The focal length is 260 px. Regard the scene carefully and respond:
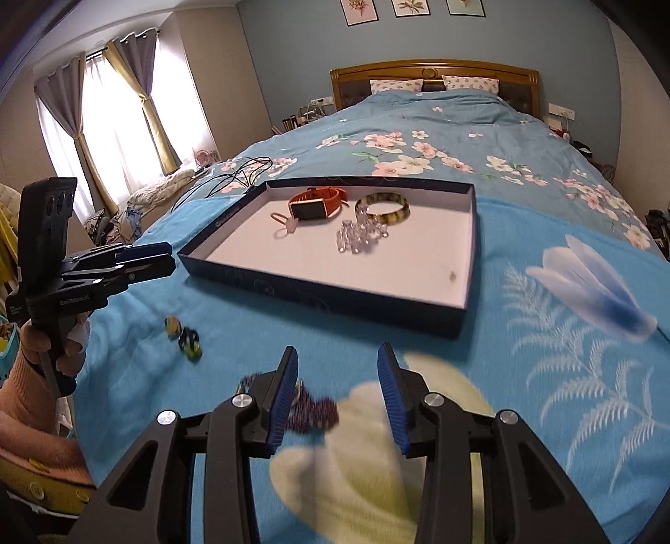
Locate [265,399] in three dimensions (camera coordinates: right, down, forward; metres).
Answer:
(-0.024, 0.037, 0.079)

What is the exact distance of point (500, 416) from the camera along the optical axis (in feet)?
0.205

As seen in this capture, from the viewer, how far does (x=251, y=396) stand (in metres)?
0.076

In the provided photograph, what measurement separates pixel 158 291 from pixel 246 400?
277mm

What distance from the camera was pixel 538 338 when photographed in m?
0.135

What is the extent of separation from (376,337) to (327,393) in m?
0.050

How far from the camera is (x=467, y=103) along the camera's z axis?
118.0 cm

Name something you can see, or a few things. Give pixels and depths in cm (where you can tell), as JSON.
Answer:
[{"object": "white floor", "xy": [419, 268], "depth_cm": 20.7}, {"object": "dark purple beaded bracelet", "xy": [312, 412]}, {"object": "bright blue flowered blanket", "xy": [545, 293], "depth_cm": 15.6}]

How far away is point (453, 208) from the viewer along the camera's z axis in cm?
26.1

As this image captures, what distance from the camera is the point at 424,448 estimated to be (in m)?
0.063

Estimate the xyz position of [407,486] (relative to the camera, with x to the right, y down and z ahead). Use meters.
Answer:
(0.036, 0.099, 0.098)

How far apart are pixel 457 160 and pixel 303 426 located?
2.416 ft

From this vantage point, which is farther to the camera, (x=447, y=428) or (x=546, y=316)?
(x=546, y=316)

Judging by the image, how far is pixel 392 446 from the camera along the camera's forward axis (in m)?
0.116

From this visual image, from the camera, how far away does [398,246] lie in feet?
0.765

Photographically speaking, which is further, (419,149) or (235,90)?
(235,90)

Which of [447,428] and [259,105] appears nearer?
[447,428]

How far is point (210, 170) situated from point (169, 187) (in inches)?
45.25
